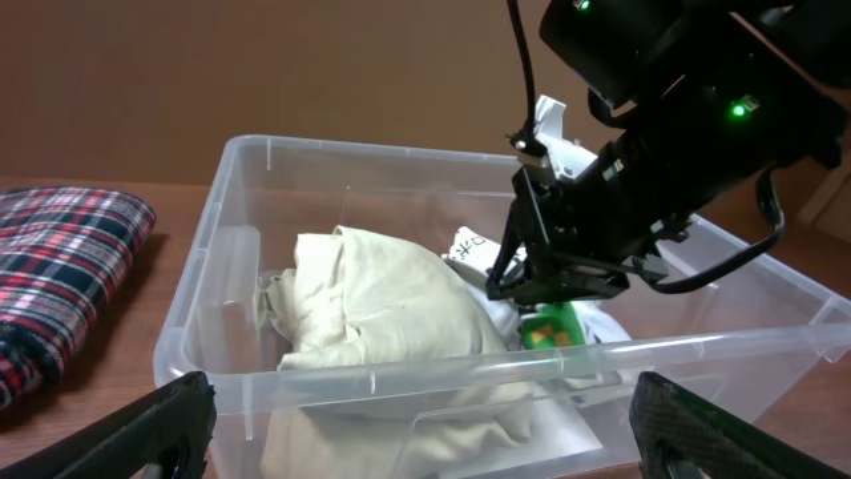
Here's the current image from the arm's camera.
Measured along the approach axis, the fingertips are short of the cream garment at pixel (374, 305) by 173 millimeters.
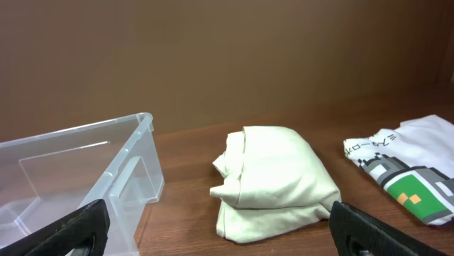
Measured along the approach axis, the fingertips are short of the white printed garment at pixel (404, 156) by 214 millimeters.
